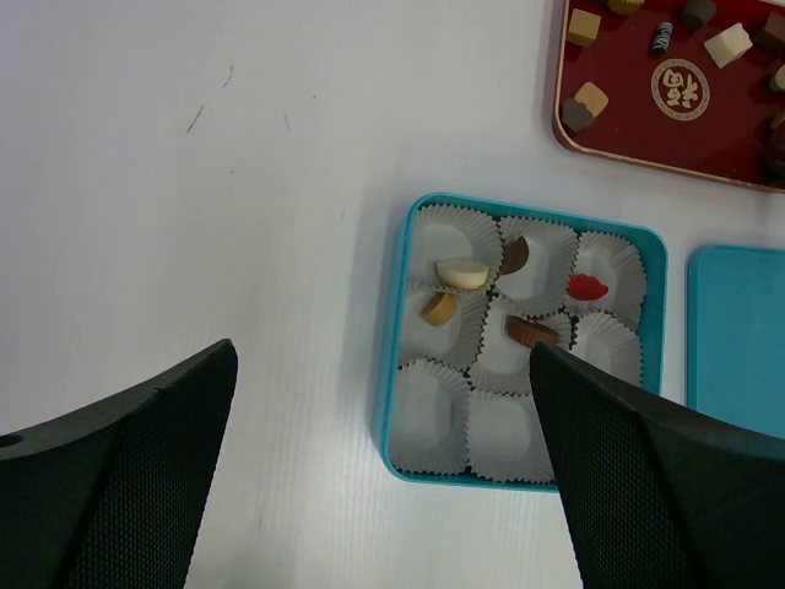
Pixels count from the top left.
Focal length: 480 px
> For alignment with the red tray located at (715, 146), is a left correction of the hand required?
No.
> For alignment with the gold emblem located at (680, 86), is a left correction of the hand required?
No.
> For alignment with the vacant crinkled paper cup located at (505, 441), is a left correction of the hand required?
No.
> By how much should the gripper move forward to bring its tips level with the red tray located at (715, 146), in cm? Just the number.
27.2
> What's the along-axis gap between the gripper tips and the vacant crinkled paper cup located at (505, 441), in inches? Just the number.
2.4
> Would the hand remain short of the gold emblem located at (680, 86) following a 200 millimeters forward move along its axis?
Yes.
